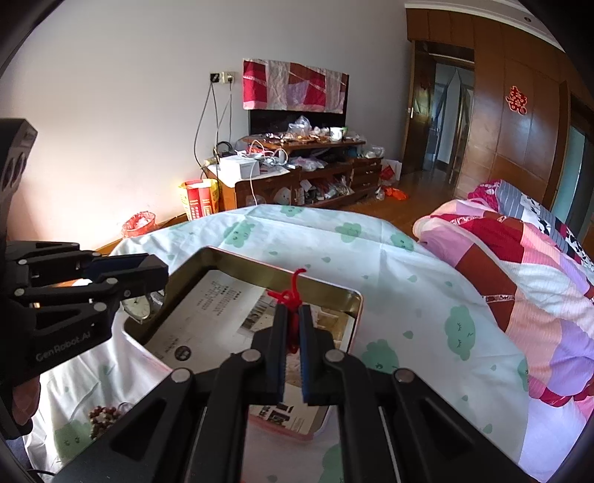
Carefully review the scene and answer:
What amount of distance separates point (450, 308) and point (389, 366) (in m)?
0.116

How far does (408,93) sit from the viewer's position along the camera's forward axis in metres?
2.108

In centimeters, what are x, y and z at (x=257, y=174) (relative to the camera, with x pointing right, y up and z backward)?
(-17.1, 41.1, -113.5)

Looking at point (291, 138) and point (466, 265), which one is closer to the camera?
point (466, 265)

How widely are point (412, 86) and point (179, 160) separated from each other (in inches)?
111.09

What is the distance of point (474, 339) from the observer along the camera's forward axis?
18.8 cm

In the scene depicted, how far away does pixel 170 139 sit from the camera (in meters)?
1.146

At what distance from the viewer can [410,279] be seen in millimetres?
279

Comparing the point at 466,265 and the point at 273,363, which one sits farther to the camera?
the point at 466,265

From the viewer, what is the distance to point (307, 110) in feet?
4.648

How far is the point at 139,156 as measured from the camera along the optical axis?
1.079m

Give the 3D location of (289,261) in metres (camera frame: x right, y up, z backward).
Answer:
(0.000, -0.012, -0.318)

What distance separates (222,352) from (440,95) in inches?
179.00

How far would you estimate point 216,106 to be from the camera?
1.187 meters

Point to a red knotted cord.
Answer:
(291, 297)

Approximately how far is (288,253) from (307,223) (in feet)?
0.270

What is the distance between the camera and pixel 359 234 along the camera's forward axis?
36.2 cm

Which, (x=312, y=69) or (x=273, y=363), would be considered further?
(x=312, y=69)
